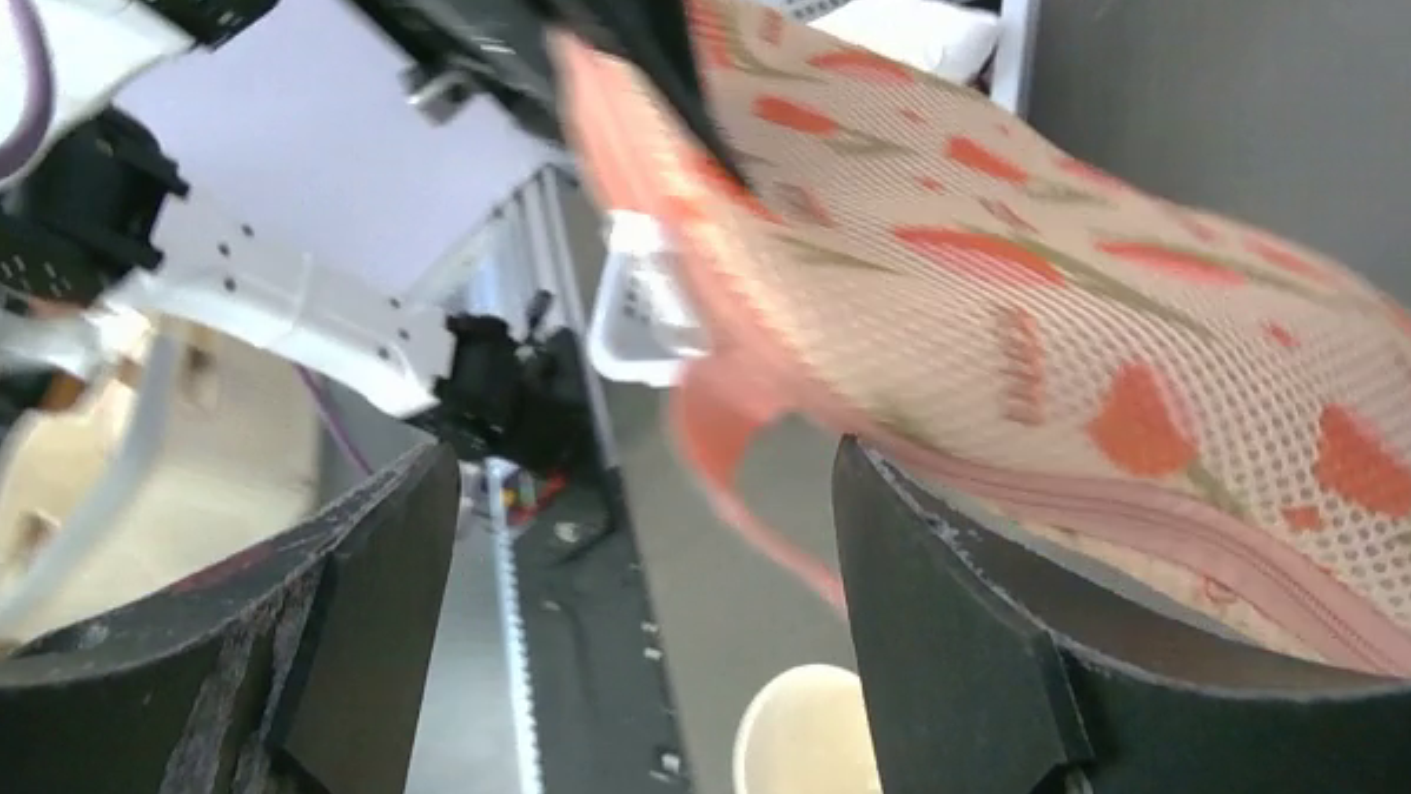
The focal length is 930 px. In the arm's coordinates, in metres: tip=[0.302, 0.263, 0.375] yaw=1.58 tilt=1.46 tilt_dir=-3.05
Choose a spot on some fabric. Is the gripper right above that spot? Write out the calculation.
Fabric: pixel (1164, 385)
Where the gripper would land: (1171, 738)
Offset right in the picture ~ 0.070 m
Offset up in the picture ~ 0.013 m
Picture right, in the arm's axes = (cos(yaw), sin(yaw)) = (cos(1.58), sin(1.58)) = (-0.009, 1.000)
Picture up, in the arm's axes = (-sin(yaw), cos(yaw)) = (-1.000, -0.009)
Move = offset right * picture right + offset up * picture up = 0.070 * (-0.009, 1.000) + 0.013 * (-1.000, -0.009) = (-0.014, 0.070) m
New position = tip + move = (0.302, 0.263) + (-0.014, 0.070) = (0.288, 0.333) m
Distance to move = sqrt((-0.014)**2 + 0.070**2) = 0.071 m
Lined up (within 0.02 m)? 0.071 >= 0.02, so no
